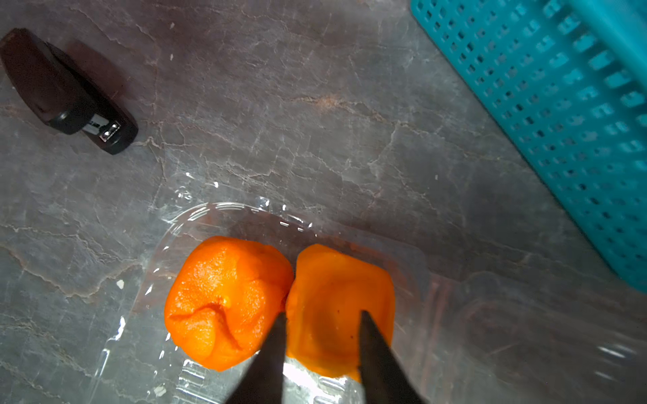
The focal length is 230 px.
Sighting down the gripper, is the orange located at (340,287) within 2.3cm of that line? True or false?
true
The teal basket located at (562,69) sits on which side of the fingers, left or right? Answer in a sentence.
Relative to my fingers, the teal basket located at (562,69) is on my right.
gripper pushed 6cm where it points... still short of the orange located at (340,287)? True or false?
false
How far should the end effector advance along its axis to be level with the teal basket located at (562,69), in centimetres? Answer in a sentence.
The forward offset of the teal basket located at (562,69) from the gripper's fingertips along the gripper's pointing direction is 7.3cm.
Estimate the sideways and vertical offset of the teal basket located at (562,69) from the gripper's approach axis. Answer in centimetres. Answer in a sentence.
The in-plane displacement from the gripper axis to the teal basket located at (562,69) amounts to 12.7cm right and 9.1cm up.
